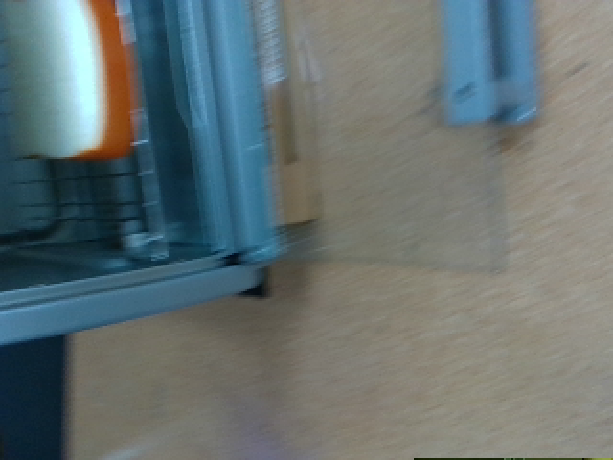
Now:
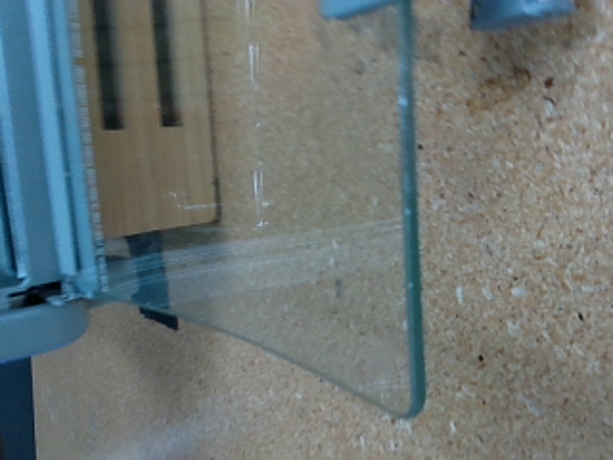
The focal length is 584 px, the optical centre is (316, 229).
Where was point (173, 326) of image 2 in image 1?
[264, 296]
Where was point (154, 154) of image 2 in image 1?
[284, 181]
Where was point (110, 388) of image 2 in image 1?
[186, 358]
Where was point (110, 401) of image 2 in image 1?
[184, 369]
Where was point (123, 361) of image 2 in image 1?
[205, 333]
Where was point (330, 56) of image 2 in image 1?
[401, 127]
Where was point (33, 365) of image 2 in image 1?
[73, 363]
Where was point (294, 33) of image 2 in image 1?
[376, 113]
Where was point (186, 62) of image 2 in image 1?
[298, 126]
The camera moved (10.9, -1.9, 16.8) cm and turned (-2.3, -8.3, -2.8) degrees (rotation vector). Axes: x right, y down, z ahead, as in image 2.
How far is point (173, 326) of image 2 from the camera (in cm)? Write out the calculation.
Same point in image 1: (264, 296)
Lens distortion: small
Without the rotation = (264, 296) rotated by (2.3, 8.3, 2.8) degrees = (346, 272)
Parallax in x = 346 - 173 = 173 px
Pixels from centre = 346 - 316 = 30 px
Depth = (focal length * move right - pixels from centre * move ahead) / parallax = (584 * 10.9 - 30 * 16.8) / 173 = (6365.6 - 504) / 173 = 5861.6 / 173 = 33.9 cm
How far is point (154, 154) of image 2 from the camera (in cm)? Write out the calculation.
Same point in image 1: (284, 181)
Lens distortion: small
Without the rotation = (284, 181) rotated by (2.3, 8.3, 2.8) degrees = (372, 158)
Parallax in x = 372 - 154 = 218 px
Pixels from centre = 372 - 316 = 56 px
Depth = (focal length * move right - pixels from centre * move ahead) / parallax = (584 * 10.9 - 56 * 16.8) / 218 = (6365.6 - 940.8) / 218 = 5424.8 / 218 = 24.9 cm
